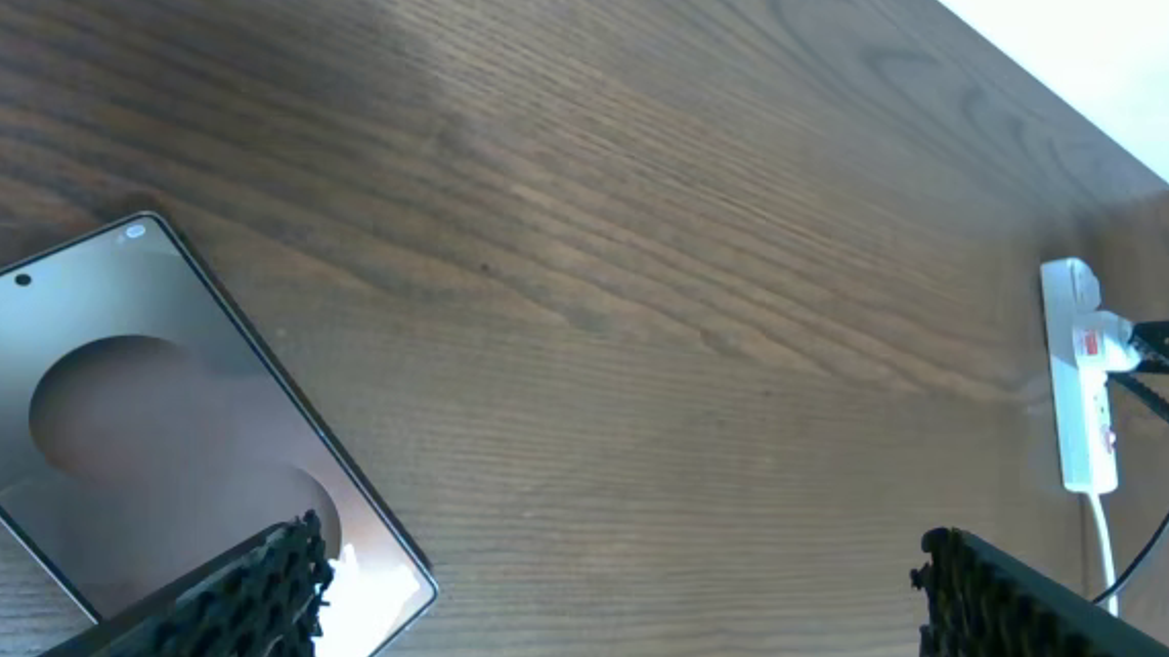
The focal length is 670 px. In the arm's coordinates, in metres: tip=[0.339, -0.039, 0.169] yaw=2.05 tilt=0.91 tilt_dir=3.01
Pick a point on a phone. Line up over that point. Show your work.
Phone: at (158, 445)
Where the gripper would land: (345, 522)
Gap right in the picture ≈ -0.056 m
Gap up in the picture ≈ 0.022 m
Picture right, in the arm's axes = (cos(yaw), sin(yaw)) = (cos(2.05), sin(2.05)) = (-0.461, 0.887)
Picture up, in the arm's axes = (-sin(yaw), cos(yaw)) = (-0.887, -0.461)
Move = gap right · picture right + gap up · picture up = -0.056 · (-0.461, 0.887) + 0.022 · (-0.887, -0.461) = (0.006, -0.060) m
Target = tip + move = (0.339, -0.039) + (0.006, -0.060) = (0.345, -0.099) m
Distance to move = √(0.006² + (-0.060)²) = 0.060 m
Already lined up (within 0.02 m)? 0.060 ≥ 0.02, so no
